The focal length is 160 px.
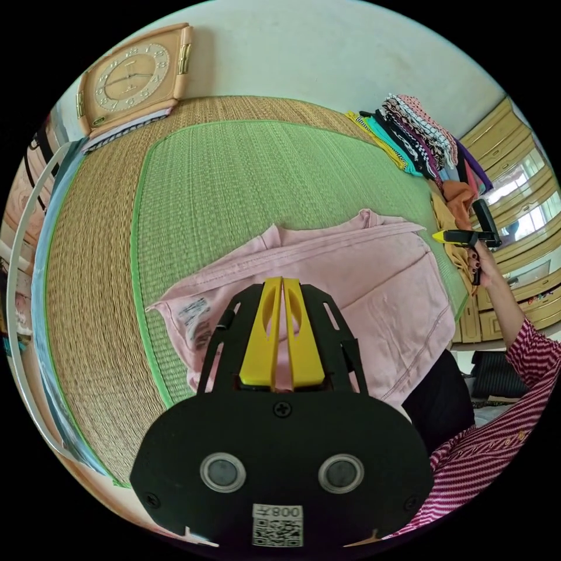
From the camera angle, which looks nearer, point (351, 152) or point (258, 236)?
point (258, 236)

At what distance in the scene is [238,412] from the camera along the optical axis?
0.04m

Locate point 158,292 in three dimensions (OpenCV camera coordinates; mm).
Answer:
(-162, 9, 178)

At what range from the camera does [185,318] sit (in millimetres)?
168

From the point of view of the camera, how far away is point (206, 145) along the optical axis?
0.25m

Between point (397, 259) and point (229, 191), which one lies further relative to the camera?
point (397, 259)

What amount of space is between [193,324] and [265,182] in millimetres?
261

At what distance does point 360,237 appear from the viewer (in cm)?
28.8

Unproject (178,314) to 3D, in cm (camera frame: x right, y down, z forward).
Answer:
(-12.1, 3.3, 16.7)

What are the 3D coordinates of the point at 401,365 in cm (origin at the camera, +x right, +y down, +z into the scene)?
(22.0, 14.7, 23.5)

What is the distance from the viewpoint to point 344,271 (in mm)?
256

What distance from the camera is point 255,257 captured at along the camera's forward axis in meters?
0.22

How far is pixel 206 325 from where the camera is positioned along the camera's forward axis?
0.17 metres

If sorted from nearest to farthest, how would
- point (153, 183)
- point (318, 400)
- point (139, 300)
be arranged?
point (318, 400) → point (139, 300) → point (153, 183)

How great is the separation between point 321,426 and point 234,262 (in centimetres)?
20.1

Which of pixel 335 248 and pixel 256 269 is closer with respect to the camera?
pixel 256 269

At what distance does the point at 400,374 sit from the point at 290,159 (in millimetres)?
489

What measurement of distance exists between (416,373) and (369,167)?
0.57 metres

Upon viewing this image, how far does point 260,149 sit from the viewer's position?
0.29m

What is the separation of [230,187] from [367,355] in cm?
35.5

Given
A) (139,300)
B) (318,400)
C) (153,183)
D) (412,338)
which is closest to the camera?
(318,400)

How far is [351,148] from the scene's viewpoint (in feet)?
1.31

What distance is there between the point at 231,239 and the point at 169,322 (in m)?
0.14
